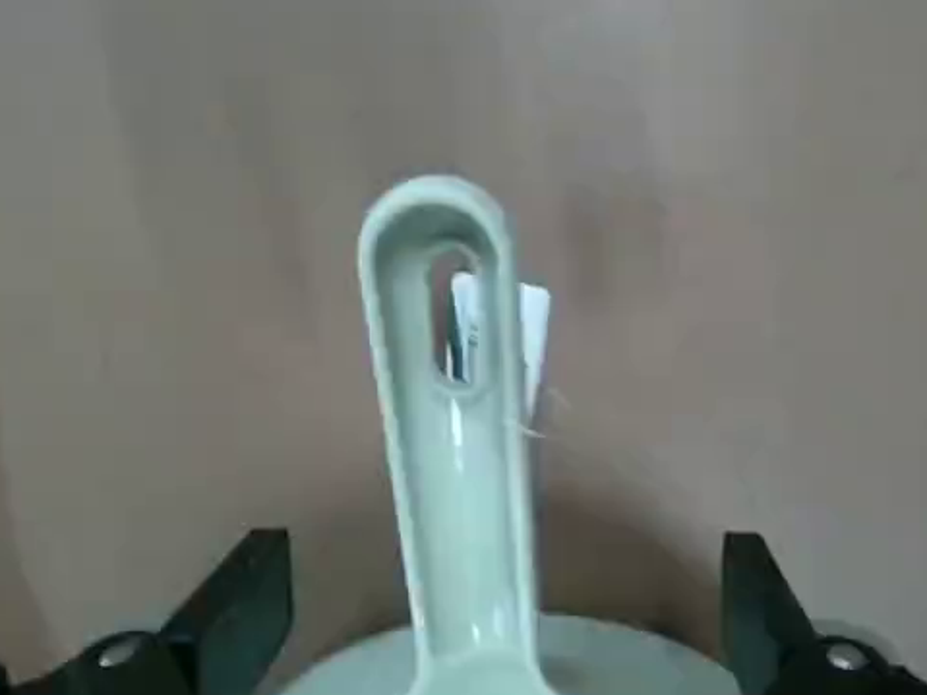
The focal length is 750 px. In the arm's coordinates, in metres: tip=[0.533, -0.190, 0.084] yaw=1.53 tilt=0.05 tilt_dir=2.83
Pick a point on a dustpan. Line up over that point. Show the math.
Dustpan: pixel (484, 676)
Where the gripper would land: (516, 510)
Offset right in the picture ≈ -0.008 m
Offset up in the picture ≈ -0.043 m
Picture right, in the arm's axes = (cos(yaw), sin(yaw)) = (cos(1.53), sin(1.53)) = (0.041, 0.999)
Picture up, in the arm's axes = (-sin(yaw), cos(yaw)) = (-0.999, 0.041)
Move = offset right × picture right + offset up × picture up = -0.008 × (0.041, 0.999) + (-0.043) × (-0.999, 0.041) = (0.043, -0.010) m
New position = tip + move = (0.533, -0.190) + (0.043, -0.010) = (0.576, -0.200) m
Distance to move = √(0.043² + (-0.010)²) = 0.044 m
Lined up before the move (within 0.02 m)? 0.044 ≥ 0.02, so no
